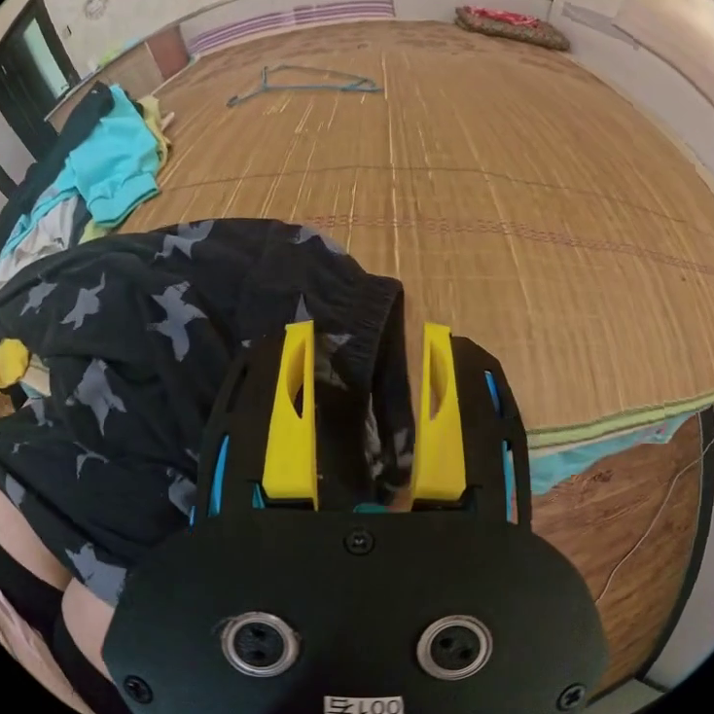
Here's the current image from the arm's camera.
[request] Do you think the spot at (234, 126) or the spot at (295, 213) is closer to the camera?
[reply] the spot at (295, 213)
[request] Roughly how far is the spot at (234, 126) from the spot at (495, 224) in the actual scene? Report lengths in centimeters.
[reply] 43.0 cm
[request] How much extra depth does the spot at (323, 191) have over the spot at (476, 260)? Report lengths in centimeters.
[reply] 3.9 cm
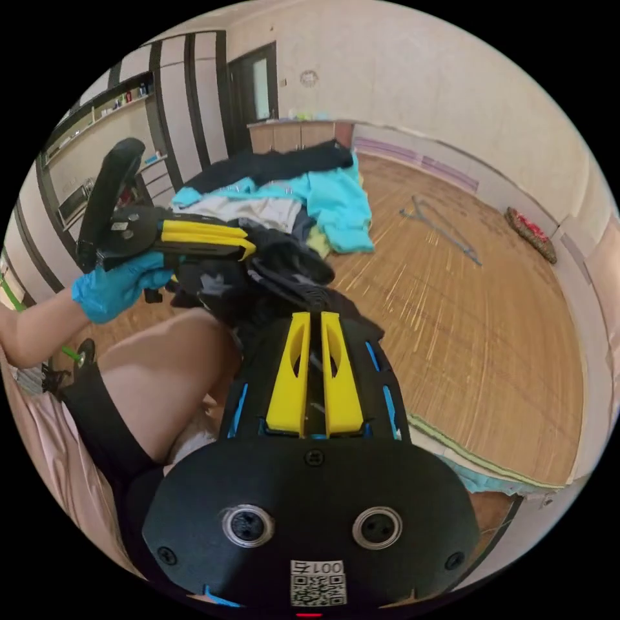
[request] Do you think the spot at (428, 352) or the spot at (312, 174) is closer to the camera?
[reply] the spot at (428, 352)
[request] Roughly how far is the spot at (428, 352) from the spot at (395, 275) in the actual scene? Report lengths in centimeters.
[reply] 16.6 cm
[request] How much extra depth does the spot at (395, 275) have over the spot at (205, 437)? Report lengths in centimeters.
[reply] 10.2 cm
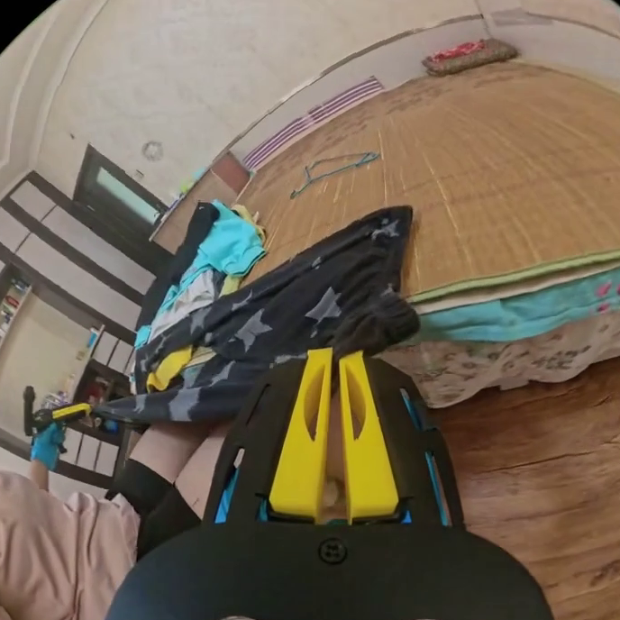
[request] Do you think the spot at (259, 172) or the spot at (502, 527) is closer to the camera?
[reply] the spot at (502, 527)
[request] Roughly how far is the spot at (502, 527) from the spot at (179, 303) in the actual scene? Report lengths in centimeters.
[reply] 103.8 cm
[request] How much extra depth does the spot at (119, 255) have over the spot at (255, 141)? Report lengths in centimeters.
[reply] 87.2 cm
